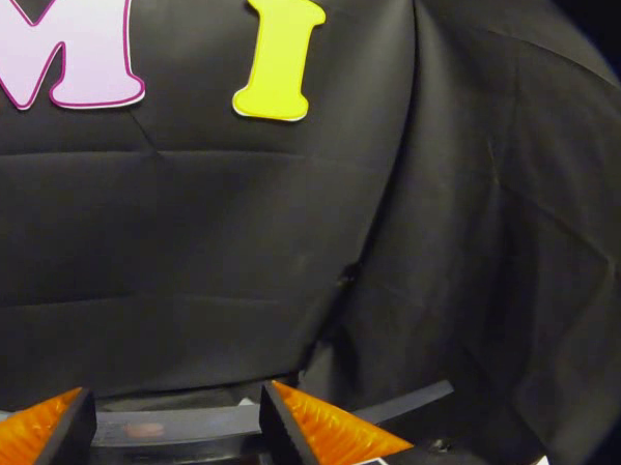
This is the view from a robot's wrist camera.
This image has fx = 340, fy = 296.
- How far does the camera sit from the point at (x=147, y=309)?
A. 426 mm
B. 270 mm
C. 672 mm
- C
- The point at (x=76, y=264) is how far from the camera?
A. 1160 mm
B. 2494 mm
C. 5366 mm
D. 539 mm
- D
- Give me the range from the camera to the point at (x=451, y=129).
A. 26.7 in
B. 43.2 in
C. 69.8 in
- A
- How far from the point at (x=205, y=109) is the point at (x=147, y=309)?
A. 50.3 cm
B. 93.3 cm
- A
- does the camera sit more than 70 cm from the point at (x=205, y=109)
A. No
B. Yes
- A
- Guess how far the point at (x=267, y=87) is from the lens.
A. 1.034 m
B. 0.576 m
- B
